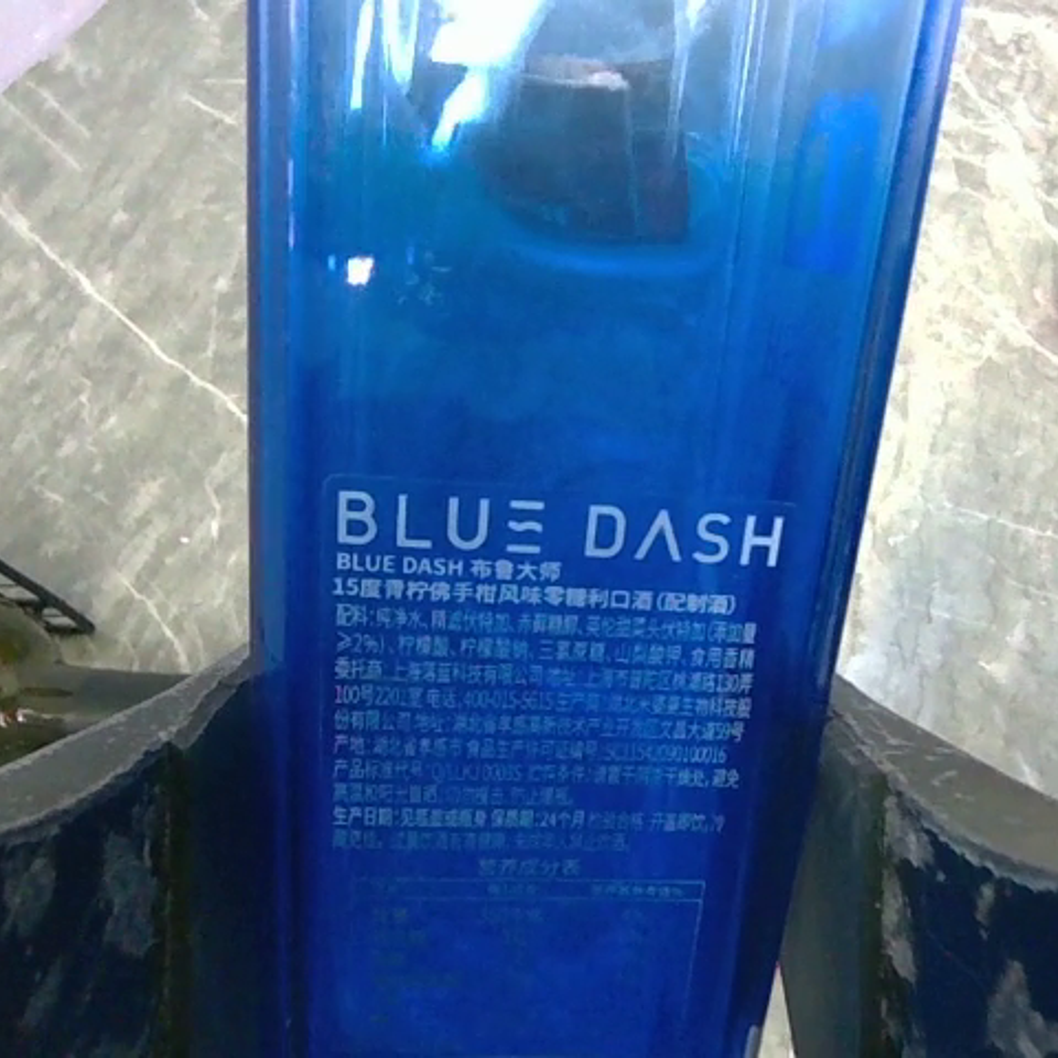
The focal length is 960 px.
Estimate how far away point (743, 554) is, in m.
0.10
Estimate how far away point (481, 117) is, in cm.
8.7
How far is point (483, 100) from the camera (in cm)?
8.6
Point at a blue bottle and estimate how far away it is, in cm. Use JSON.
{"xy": [591, 188], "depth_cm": 8.9}
